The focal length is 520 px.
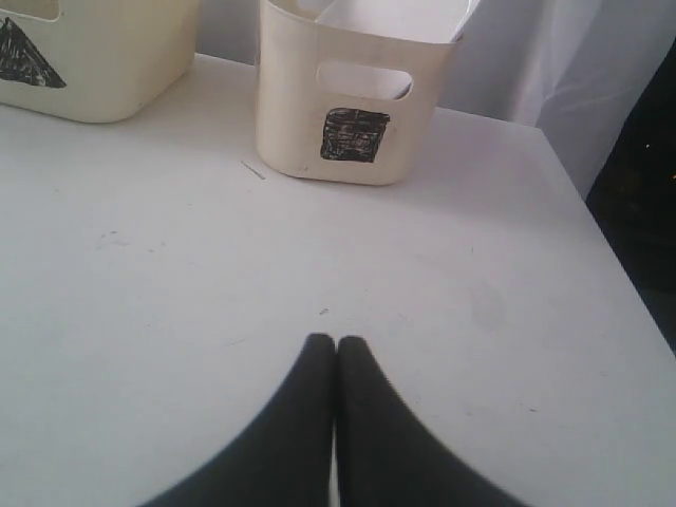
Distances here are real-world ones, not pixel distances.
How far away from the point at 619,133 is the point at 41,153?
760mm

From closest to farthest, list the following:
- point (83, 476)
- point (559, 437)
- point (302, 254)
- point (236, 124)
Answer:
point (83, 476)
point (559, 437)
point (302, 254)
point (236, 124)

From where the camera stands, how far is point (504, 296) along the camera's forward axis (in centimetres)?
42.2

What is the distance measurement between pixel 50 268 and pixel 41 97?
0.23 m

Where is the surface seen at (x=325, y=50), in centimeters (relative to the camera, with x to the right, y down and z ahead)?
(-0.9, -14.7, 42.4)

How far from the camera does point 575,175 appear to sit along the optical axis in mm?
824

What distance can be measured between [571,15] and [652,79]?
0.17 metres

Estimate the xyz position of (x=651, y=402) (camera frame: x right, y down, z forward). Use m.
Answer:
(0.213, 0.116, 0.356)

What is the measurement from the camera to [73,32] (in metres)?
0.45

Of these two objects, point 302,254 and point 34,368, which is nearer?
point 34,368

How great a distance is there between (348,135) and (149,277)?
0.22 metres

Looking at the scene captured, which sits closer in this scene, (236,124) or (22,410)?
(22,410)

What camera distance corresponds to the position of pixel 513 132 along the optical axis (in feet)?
2.34

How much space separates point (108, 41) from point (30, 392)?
31.6 centimetres

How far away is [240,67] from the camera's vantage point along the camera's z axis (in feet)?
2.40

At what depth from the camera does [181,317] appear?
13.46 inches

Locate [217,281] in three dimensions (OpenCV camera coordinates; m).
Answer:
(-0.086, 0.036, 0.374)

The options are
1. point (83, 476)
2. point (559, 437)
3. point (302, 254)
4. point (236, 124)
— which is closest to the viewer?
point (83, 476)

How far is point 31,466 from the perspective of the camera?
0.824 feet

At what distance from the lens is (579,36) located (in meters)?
0.70

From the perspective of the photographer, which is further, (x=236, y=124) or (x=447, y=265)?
(x=236, y=124)

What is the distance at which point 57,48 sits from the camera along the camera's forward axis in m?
0.46

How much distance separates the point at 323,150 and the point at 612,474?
33.6cm
